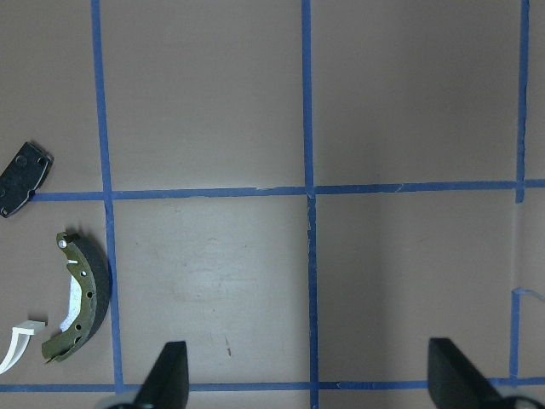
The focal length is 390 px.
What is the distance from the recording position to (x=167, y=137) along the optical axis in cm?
46.0

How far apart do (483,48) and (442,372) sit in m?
0.43

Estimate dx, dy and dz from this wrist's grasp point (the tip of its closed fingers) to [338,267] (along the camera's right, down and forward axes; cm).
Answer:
(6.3, 1.5, 30.9)

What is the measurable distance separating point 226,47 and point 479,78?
288mm

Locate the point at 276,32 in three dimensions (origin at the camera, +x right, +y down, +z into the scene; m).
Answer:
(0.002, -0.196, 0.447)

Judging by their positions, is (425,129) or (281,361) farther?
(281,361)

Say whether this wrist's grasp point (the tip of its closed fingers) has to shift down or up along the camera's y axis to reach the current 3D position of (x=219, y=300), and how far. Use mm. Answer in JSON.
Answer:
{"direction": "down", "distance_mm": 56}

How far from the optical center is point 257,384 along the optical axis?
485mm

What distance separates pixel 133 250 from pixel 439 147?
0.38 meters

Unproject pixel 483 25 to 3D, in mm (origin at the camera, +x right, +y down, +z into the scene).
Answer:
(234, -202, 441)

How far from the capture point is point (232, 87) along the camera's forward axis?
1.487 feet

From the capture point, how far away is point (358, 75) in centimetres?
44.9

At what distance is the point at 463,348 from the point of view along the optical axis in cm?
47.5

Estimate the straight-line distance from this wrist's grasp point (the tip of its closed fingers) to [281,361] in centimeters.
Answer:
34.8

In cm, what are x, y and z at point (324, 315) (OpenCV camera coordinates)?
(6.0, 13.2, 47.5)

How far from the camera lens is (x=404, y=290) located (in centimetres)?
47.0

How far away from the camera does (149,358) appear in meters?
0.48

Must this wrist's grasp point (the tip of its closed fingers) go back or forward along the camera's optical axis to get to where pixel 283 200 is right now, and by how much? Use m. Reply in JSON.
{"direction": "forward", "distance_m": 0.303}

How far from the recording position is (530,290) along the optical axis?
0.47 m

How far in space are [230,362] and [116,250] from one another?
0.637ft

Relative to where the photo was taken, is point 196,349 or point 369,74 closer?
point 369,74

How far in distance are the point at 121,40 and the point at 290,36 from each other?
0.19 metres

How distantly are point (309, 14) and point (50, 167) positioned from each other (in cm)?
34.8

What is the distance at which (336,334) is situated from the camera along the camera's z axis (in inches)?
18.77
